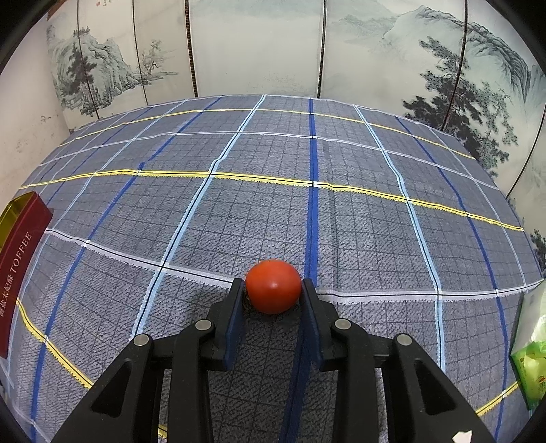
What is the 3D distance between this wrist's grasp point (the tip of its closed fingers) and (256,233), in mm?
45

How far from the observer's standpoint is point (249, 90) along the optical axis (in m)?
0.675

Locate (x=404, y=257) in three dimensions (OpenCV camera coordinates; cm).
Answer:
(10.5, 2.1, 14.0)

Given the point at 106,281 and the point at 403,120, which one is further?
the point at 403,120

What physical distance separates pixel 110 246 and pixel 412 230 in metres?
0.270

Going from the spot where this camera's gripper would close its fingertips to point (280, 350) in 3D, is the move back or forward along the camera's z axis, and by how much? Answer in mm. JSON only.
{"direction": "back", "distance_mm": 26}

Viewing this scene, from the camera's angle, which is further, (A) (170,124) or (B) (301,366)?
(A) (170,124)

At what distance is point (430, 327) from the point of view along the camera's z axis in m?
0.102

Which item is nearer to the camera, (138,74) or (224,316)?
(224,316)

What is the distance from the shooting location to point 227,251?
14.6 cm

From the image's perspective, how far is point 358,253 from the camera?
5.67 inches

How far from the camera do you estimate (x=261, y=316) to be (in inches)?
4.59

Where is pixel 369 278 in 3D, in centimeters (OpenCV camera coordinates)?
(6.8, 3.3, 13.1)

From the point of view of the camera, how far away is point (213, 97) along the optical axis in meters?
0.417

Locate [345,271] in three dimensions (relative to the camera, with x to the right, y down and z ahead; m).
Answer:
(0.051, 0.028, 0.135)

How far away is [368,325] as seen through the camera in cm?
10.9

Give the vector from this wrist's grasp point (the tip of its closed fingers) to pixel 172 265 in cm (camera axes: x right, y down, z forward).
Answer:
(-7.2, -1.1, 0.8)

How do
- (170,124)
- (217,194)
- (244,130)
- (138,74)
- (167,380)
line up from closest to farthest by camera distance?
(167,380)
(217,194)
(244,130)
(170,124)
(138,74)

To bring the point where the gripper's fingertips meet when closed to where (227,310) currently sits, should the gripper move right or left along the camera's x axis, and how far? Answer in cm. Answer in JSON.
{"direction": "left", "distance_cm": 2.0}

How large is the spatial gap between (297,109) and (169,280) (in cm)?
35.6

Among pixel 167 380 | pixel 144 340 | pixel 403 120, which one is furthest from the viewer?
pixel 403 120

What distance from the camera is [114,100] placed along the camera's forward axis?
0.849 meters

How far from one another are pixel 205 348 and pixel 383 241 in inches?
5.77

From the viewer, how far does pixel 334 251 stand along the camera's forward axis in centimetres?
14.5

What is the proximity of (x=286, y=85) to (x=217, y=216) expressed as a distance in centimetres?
72.0

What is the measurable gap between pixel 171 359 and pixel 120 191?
0.700 ft

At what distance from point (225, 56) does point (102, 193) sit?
708 mm
